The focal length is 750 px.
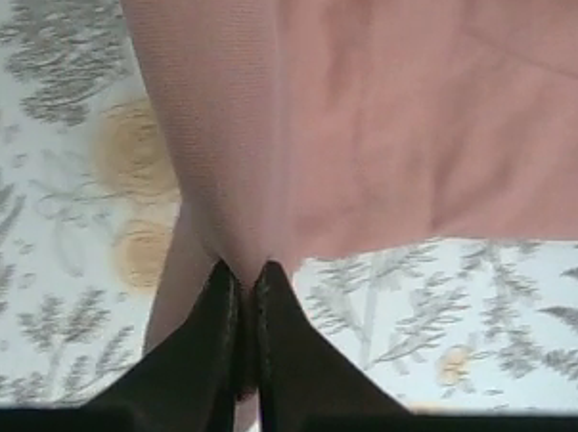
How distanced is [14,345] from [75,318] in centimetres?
2.7

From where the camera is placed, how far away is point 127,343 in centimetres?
30.0

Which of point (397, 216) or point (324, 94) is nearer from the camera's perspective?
point (324, 94)

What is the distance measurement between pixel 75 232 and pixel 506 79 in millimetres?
170

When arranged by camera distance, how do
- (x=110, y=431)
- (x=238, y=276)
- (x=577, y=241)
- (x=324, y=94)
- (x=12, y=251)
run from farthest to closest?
(x=577, y=241), (x=12, y=251), (x=324, y=94), (x=238, y=276), (x=110, y=431)

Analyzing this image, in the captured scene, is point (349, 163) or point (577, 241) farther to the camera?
point (577, 241)

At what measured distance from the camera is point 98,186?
279mm

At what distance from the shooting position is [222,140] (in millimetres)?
133

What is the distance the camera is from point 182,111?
0.447 feet

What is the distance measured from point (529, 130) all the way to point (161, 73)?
18.1cm

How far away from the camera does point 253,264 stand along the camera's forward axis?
0.436 ft

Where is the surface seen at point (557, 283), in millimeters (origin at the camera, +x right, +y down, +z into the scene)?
(110, 27, 313)

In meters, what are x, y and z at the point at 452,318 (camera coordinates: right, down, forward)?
(0.067, 0.042, 0.313)

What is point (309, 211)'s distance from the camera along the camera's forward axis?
0.905ft

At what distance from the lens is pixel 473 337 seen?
0.317 meters

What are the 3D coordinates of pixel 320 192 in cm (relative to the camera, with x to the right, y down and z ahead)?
(1.1, -0.9, 27.5)

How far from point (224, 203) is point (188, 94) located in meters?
0.022

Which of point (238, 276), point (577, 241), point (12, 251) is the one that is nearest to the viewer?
point (238, 276)

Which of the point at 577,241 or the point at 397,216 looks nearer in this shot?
the point at 397,216

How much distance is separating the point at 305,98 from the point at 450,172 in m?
0.064

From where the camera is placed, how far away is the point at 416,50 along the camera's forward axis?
0.267m

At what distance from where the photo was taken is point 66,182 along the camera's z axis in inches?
10.90

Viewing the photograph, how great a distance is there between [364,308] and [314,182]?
0.208ft
